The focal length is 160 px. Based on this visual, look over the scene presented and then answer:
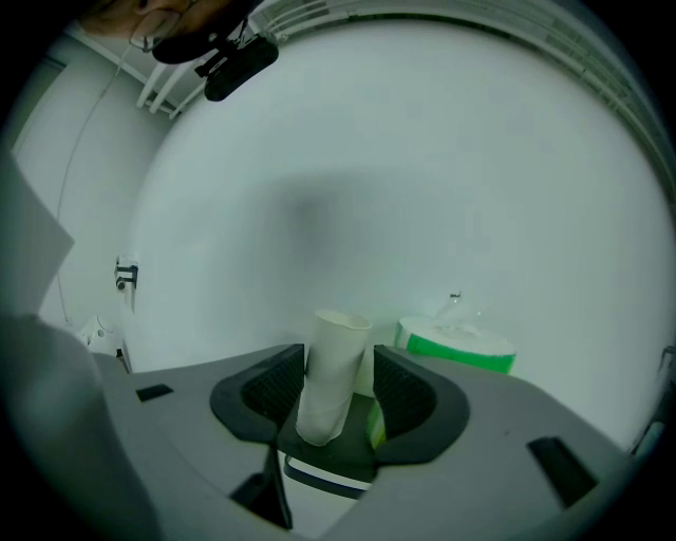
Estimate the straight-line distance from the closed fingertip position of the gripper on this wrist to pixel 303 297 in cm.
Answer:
9.2

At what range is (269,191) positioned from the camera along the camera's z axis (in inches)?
8.56

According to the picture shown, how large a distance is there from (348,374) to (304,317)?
0.350ft

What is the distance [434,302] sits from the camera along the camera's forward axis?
14.6cm

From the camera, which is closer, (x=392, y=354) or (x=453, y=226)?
(x=392, y=354)

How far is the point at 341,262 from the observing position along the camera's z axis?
0.18 m

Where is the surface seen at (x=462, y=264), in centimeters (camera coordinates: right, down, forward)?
(12.9, -0.5, 14.1)

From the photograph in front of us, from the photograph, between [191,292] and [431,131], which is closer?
[431,131]

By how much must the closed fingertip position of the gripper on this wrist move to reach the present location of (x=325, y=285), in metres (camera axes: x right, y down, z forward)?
(-0.006, -0.034, 0.076)

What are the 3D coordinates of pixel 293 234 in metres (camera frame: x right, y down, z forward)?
(-0.057, -0.047, 0.203)

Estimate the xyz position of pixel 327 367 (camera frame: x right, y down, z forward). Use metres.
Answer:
(-0.006, 0.061, 0.091)

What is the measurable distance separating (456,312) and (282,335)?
0.20 metres

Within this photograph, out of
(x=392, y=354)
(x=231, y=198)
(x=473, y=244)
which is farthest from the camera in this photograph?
(x=231, y=198)

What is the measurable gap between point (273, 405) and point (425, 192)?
0.22m

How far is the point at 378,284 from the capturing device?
165mm

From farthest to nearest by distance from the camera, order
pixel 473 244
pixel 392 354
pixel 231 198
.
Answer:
pixel 231 198, pixel 473 244, pixel 392 354

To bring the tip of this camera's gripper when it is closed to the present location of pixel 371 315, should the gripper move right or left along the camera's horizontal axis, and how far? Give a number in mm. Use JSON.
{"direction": "right", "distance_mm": 43}

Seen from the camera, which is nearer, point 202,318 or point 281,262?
point 281,262

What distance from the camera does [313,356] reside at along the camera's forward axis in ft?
0.31

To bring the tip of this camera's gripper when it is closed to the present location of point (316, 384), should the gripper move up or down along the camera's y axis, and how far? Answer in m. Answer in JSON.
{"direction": "down", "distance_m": 0.024}

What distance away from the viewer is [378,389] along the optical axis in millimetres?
81

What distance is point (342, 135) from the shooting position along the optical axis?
19.0cm

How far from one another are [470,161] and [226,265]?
15.09 inches

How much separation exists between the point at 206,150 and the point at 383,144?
45.1 centimetres

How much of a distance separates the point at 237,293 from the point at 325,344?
199 mm

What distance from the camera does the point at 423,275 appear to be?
0.15 meters

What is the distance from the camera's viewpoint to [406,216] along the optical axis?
0.16 m
